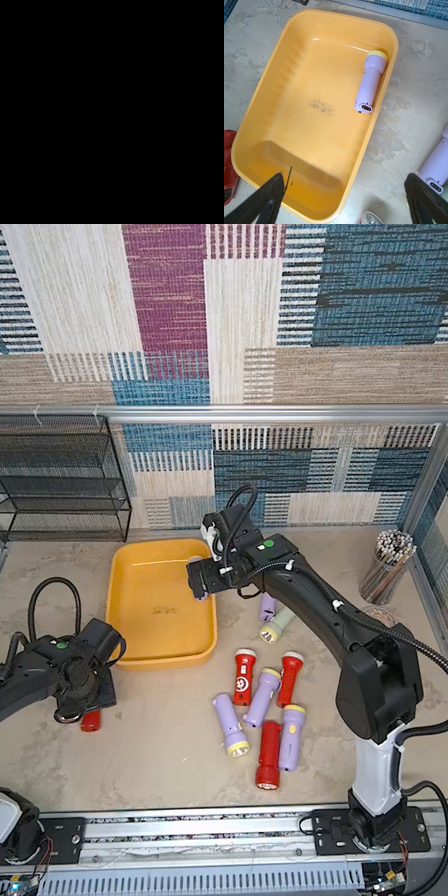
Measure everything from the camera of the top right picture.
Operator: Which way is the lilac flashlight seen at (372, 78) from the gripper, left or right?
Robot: Confirmed: right.
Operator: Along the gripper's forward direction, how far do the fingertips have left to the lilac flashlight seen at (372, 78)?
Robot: 8.1 inches ahead.
